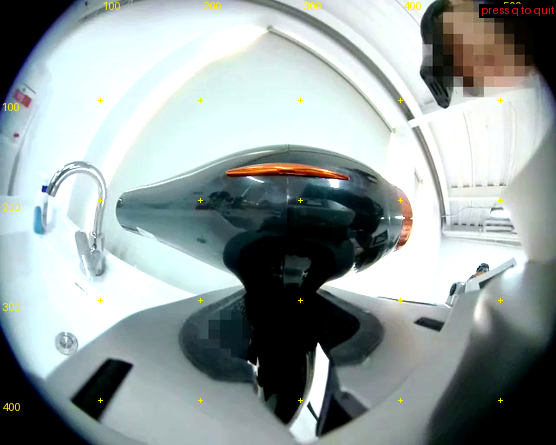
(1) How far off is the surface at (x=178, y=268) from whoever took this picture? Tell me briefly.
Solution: Looks like 0.407 m.
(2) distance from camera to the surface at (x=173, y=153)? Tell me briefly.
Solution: Looks like 0.381 m.
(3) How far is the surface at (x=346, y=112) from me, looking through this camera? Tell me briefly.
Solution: Close to 0.694 m.
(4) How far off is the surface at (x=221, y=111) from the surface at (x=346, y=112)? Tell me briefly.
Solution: About 0.811 m, straight-line.
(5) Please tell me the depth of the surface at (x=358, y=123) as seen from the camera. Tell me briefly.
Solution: Around 0.742 m.
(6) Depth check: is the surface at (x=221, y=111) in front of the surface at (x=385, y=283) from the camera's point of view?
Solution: Yes.
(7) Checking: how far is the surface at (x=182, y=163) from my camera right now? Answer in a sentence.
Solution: The camera is 0.398 m from the surface at (x=182, y=163).
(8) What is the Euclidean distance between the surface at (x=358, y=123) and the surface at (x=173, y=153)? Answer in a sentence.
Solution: It comes to 1.139 m.
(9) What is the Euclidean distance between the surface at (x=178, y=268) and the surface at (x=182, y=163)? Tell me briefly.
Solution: Around 0.393 m, point to point.
